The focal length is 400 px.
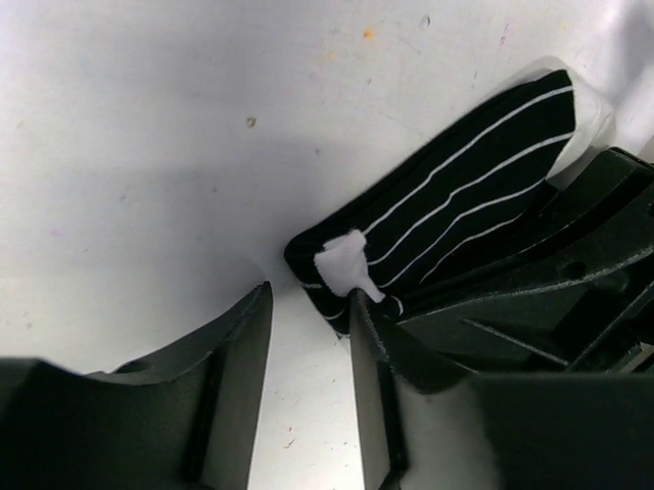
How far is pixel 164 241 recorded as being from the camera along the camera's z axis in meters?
0.122

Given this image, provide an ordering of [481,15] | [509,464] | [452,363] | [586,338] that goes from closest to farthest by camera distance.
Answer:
[509,464], [452,363], [481,15], [586,338]

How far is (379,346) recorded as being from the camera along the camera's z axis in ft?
0.292

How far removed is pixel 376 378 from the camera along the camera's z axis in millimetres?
68

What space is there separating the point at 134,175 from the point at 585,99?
0.185 m

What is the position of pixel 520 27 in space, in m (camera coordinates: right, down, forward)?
(0.070, -0.079, 0.142)

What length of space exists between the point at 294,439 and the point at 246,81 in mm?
188

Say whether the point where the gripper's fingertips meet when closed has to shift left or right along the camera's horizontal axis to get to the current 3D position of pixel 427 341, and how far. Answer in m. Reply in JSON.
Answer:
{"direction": "right", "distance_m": 0.051}

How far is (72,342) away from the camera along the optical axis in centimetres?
12.5

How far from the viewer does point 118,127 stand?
0.099 metres

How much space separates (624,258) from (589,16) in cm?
9.6

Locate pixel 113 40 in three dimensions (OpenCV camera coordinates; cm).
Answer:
(-4.8, -4.7, 9.0)

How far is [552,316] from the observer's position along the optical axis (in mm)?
169

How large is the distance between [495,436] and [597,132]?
0.703 ft

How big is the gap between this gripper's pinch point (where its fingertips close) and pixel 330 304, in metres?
0.012

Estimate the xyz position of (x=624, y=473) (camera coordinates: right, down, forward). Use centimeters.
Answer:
(2.2, 1.6, 2.9)

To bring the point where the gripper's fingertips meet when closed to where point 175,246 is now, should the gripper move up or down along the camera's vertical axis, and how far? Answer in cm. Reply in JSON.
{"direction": "up", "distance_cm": 1.8}

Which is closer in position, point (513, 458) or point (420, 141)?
point (513, 458)

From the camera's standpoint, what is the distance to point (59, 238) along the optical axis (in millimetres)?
107

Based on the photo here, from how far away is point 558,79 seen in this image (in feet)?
0.508

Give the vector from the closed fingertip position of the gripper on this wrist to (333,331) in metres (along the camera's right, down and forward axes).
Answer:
(0.010, 0.021, 0.035)

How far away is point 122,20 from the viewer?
8.9 cm

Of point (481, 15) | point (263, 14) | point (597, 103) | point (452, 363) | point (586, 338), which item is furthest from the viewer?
point (597, 103)

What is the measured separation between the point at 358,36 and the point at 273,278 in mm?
86

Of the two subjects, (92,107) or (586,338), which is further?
(586,338)

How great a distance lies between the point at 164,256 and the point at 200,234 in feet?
0.043

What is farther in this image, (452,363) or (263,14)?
(263,14)
